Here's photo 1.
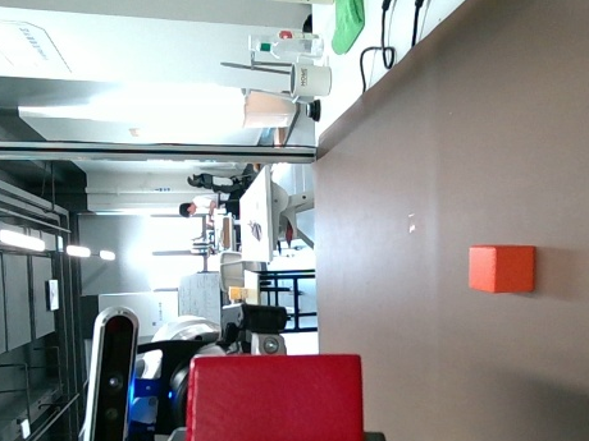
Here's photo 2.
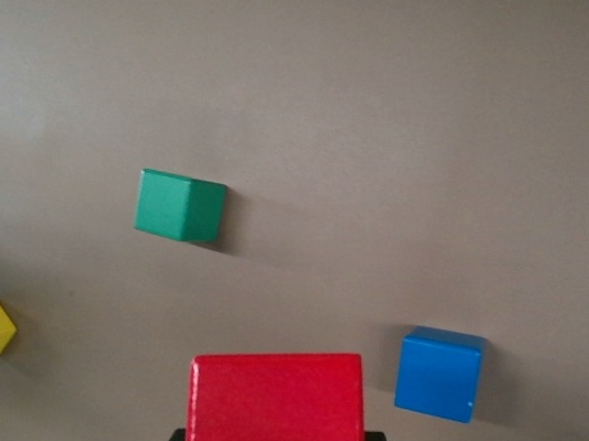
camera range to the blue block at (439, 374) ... 12.3 inches
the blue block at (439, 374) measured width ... 2.0 inches
